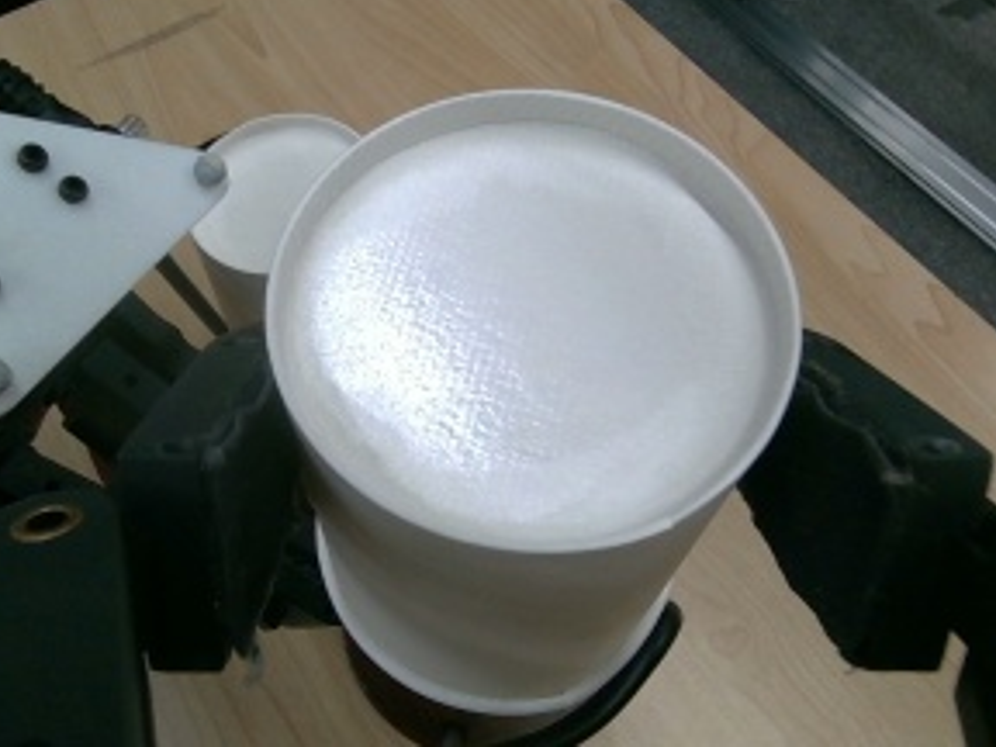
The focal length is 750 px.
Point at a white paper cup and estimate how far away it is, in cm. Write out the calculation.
Location: (534, 326)
Opposite edges: (280, 246), (709, 512)
Apparent span = √((709 - 280)² + (512 - 246)²) = 505 px
True span ≈ 5.3 cm
Distance = focal length × true span / apparent span = 750 × 5.3 / 505 = 7.9 cm
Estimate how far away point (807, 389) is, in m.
0.082
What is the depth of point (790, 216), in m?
0.374
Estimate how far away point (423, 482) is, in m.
0.076
